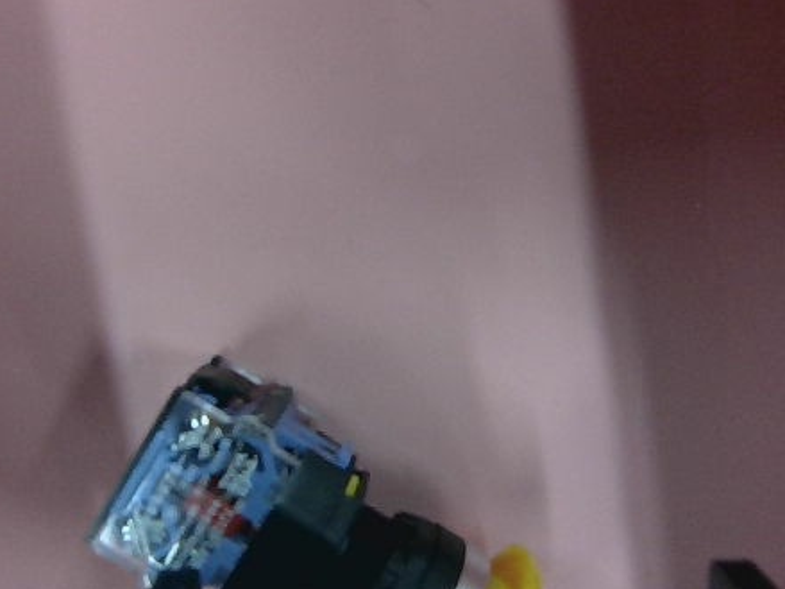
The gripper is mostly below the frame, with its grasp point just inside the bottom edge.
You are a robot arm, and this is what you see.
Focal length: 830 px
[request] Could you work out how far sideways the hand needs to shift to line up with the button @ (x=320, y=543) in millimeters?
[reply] left: 23 mm
